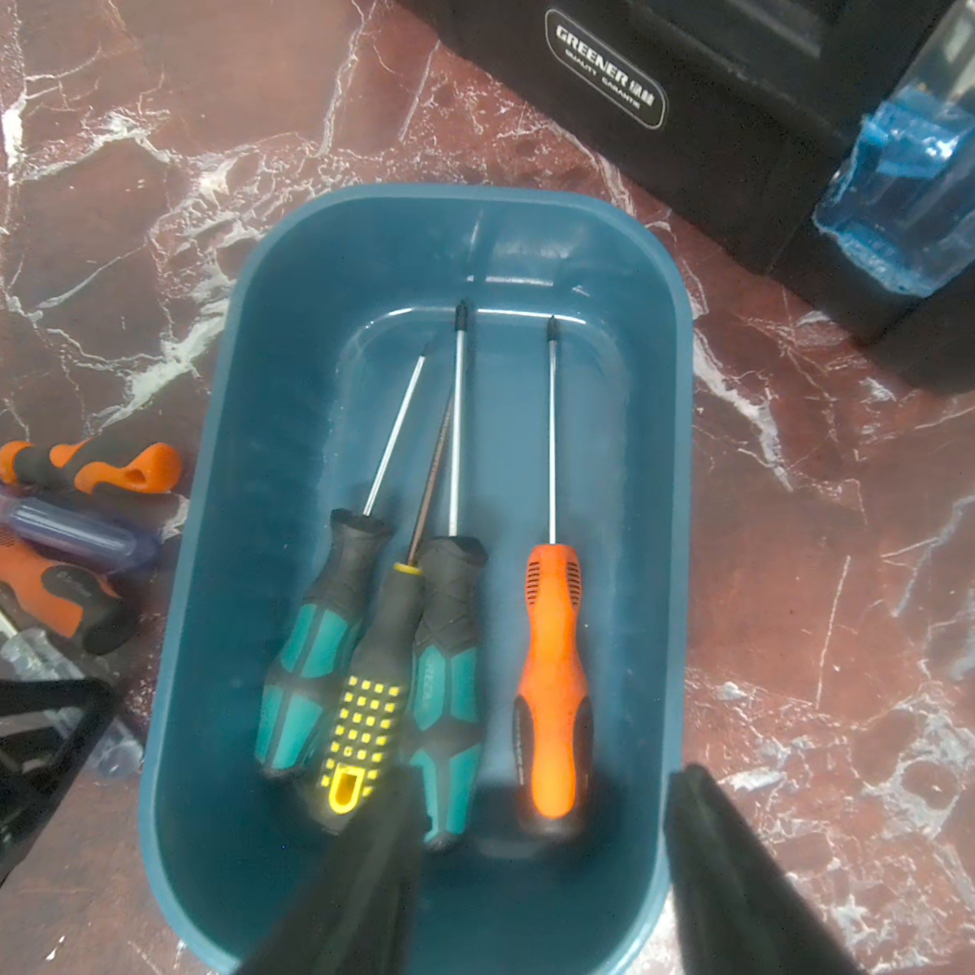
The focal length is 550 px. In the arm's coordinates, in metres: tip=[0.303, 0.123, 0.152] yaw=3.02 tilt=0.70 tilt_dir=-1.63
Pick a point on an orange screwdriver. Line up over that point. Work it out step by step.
Orange screwdriver: pixel (135, 465)
Going straight down, the gripper lands at: (562, 704)
Error right in the image: about -0.182 m
Error up in the image: about 0.088 m
Image right, in the arm's axes = (cos(yaw), sin(yaw)) = (cos(3.02), sin(3.02)) = (-0.993, 0.121)
Image up, in the arm's axes = (-sin(yaw), cos(yaw)) = (-0.121, -0.993)
Move = error right * image right + error up * image up = -0.182 * (-0.993, 0.121) + 0.088 * (-0.121, -0.993) = (0.170, -0.109) m
New position = tip + move = (0.303, 0.123) + (0.170, -0.109) = (0.473, 0.014) m
Length of the move = sqrt(0.170^2 + (-0.109)^2) = 0.202 m
Lined up before the move (within 0.02 m)? 0.202 >= 0.02, so no
